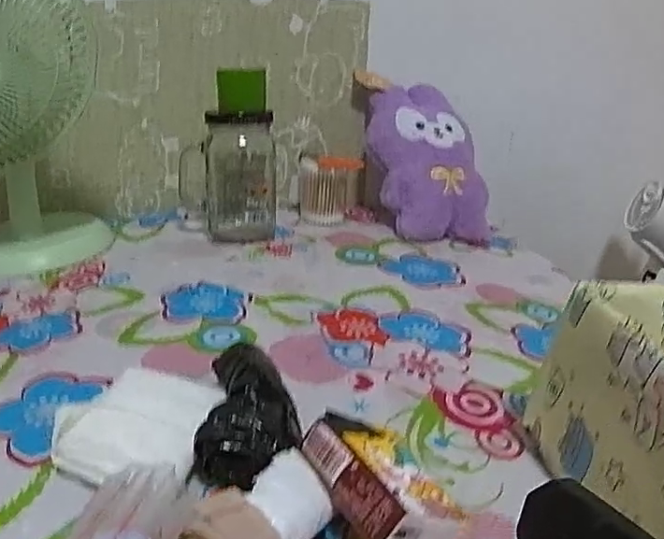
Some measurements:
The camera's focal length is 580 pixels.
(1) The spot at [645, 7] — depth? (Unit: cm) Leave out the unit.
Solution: 79.2
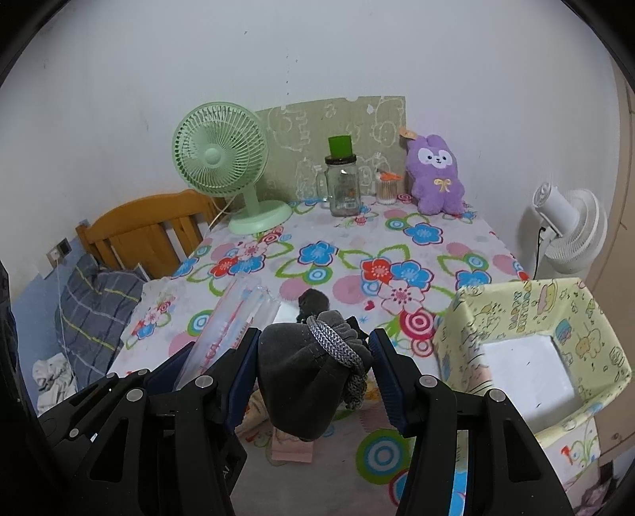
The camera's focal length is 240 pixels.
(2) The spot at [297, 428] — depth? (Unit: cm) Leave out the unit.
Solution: 9.4
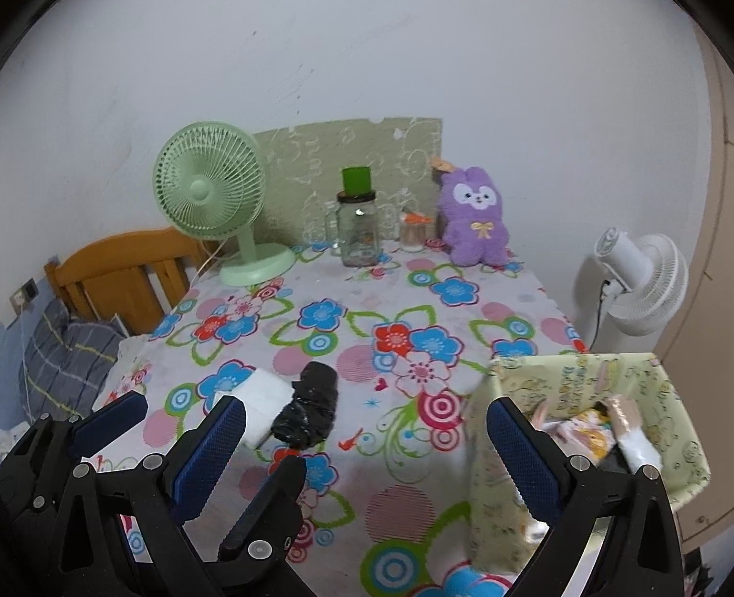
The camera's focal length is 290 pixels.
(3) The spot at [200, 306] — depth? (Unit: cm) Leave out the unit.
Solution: 49.1
